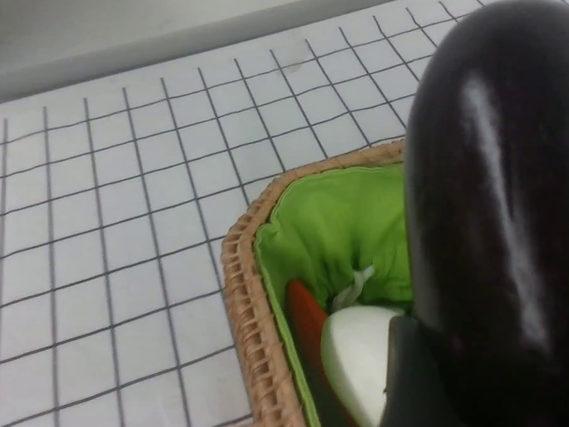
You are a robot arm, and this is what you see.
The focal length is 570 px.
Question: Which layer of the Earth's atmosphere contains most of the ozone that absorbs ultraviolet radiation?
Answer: Most of the ozone that absorbs ultraviolet radiation is found in the stratosphere.

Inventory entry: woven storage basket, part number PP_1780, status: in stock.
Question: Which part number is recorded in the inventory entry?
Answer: The recorded part number is PP_1780.

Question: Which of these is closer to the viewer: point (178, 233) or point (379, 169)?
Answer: point (379, 169)

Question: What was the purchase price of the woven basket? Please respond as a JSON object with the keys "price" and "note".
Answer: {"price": null, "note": "The price of the basket cannot be determined from the photo."}

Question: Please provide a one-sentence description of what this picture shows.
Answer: A glossy dark purple object resembling an eggplant appears close to the camera, above a woven basket with a green fabric lining that holds a white item and a reddish-orange item, all on a white surface with a dark grid pattern.

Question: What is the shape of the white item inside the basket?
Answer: Rounded and smooth, like an egg.

